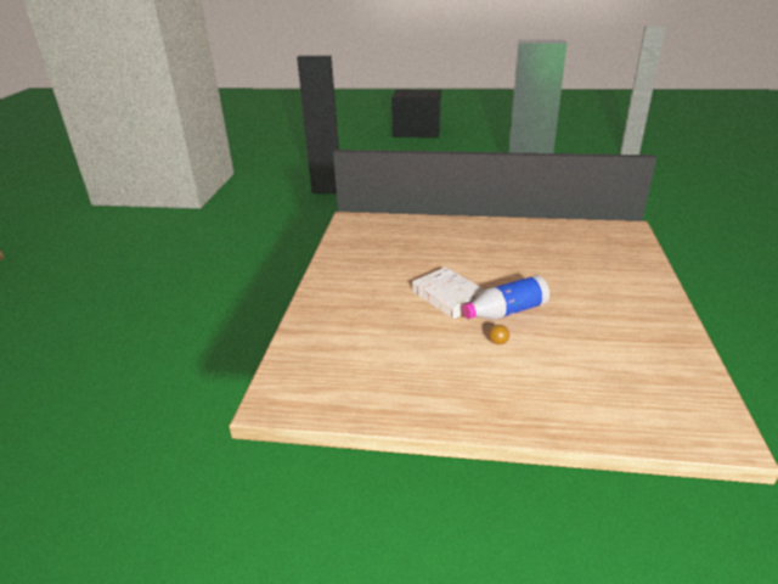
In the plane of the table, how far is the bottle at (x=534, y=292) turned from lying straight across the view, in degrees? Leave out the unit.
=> 25
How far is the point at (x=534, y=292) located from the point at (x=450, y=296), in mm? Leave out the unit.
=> 161
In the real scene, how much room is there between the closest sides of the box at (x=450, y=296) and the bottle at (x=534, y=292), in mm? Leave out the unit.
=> 11
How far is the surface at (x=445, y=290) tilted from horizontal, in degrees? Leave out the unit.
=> 0
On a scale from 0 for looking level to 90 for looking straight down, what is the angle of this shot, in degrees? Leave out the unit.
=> 33
